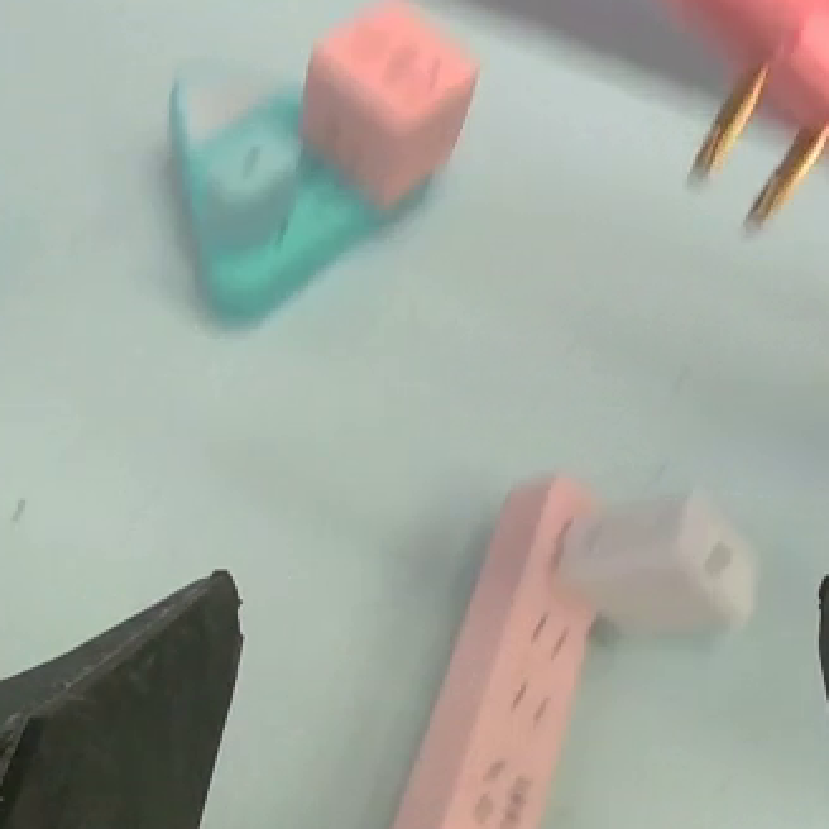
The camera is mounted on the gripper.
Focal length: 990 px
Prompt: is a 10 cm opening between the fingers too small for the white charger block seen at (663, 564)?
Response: no

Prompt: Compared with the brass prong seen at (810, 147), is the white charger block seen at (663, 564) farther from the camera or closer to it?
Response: farther

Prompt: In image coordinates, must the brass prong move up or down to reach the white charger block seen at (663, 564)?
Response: down

